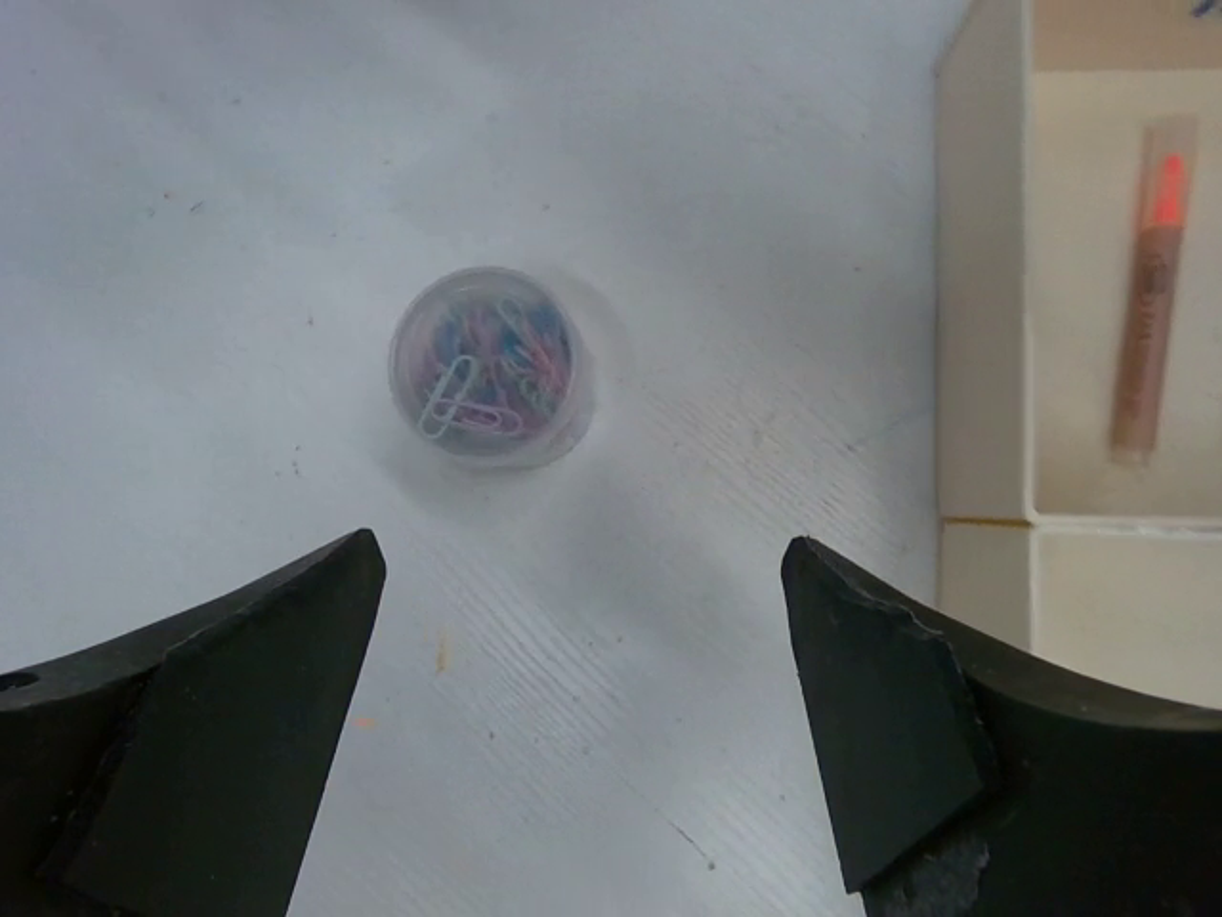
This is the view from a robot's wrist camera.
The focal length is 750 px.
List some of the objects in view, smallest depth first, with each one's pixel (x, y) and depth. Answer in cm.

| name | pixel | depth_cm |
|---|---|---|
| paper clip | [438, 398] | 24.0 |
| clear paper clip container | [487, 365] | 24.5 |
| paper clip | [472, 417] | 24.6 |
| orange marker | [1167, 176] | 25.2 |
| white organizer box | [1066, 554] | 25.4 |

